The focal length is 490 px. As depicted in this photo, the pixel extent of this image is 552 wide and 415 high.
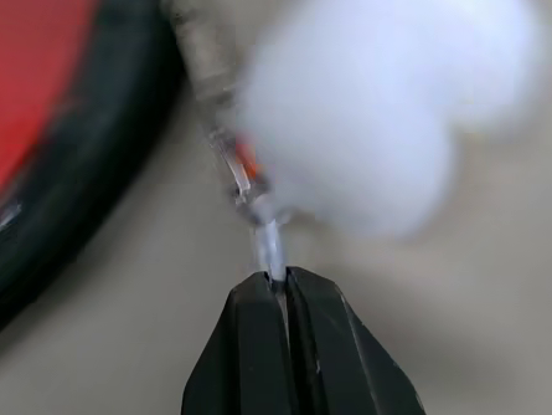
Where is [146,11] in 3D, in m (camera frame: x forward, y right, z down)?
(0.115, -0.030, -0.046)

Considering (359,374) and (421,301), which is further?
(421,301)

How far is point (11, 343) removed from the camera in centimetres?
10.6

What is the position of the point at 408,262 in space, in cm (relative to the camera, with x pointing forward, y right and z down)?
(11.0, 2.9, 1.2)

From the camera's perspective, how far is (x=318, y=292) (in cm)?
8.1

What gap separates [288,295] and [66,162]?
0.196ft

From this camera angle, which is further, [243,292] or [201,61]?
[201,61]

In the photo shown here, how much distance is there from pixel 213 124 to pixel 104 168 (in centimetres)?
2.6

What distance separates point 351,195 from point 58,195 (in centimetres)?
6.3

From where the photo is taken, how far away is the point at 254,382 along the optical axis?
63 millimetres

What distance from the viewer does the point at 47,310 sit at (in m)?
0.110

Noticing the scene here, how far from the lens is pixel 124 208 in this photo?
116mm

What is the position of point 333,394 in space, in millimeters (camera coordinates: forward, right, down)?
(62, 7, 24)

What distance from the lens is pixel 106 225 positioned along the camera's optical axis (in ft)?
0.377

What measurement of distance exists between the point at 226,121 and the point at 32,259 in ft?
0.169

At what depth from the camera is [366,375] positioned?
0.066 m

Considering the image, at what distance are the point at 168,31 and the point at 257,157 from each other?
4.1 cm

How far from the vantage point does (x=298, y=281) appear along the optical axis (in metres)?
0.085

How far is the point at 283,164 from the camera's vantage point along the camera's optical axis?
98 mm

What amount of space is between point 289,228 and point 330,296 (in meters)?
0.024

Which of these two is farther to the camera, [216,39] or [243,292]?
[216,39]
